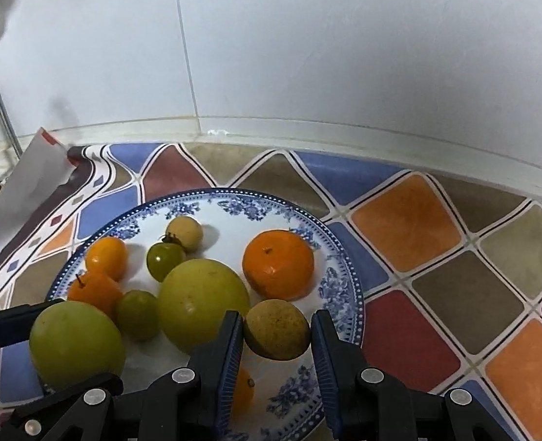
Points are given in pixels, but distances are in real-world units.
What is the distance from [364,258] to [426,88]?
0.452 ft

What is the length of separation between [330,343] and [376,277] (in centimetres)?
10.7

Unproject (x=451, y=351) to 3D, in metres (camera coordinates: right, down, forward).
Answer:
(0.105, 0.075, 0.140)

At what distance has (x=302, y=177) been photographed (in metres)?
0.24

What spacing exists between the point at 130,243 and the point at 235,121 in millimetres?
142

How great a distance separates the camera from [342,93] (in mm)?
219

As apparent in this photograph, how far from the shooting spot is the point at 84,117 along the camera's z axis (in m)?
0.33

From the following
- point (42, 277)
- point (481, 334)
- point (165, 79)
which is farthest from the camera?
point (165, 79)

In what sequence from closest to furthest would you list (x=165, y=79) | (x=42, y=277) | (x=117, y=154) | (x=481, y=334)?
(x=481, y=334) → (x=42, y=277) → (x=165, y=79) → (x=117, y=154)

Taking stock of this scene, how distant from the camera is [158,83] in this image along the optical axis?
0.27 metres

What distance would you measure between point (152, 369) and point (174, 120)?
237mm

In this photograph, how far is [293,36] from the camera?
0.659 feet

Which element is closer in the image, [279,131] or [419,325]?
[419,325]

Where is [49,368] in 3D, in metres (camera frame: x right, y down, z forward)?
(-0.100, 0.064, 0.095)

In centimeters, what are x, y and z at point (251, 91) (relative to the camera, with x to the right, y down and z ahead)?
(-1.7, -11.2, 24.4)

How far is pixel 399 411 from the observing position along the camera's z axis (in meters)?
0.06

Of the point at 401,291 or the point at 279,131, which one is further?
the point at 279,131

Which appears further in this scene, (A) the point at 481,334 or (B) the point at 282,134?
(B) the point at 282,134

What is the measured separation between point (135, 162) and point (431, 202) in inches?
11.17

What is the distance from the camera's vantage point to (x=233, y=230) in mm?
227

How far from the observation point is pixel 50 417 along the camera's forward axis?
0.07 m

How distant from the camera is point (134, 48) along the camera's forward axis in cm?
24.5

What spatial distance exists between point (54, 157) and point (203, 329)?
33.6cm
